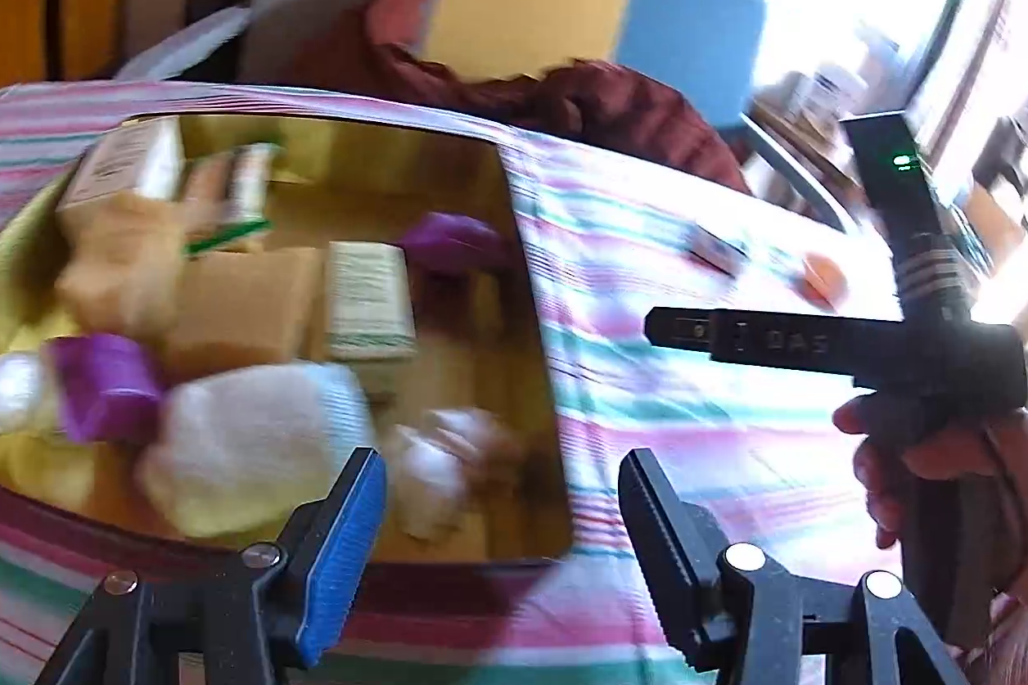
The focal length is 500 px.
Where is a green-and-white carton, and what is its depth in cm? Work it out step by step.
Pixel: (370, 300)
Edge pixels: (326, 320), (412, 320)
Apparent size = 412 - 326 = 86 px
Physical size: about 3.5 cm
Distance from the camera = focal length * physical size / apparent size = 500 * 3.5 / 86 = 20.3 cm
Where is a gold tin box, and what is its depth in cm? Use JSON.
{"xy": [485, 195], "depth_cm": 33.3}
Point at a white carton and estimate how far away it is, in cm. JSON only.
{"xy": [128, 161], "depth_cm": 21.2}
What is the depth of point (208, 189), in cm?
24.6
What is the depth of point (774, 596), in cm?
6.2
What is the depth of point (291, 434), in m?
0.14
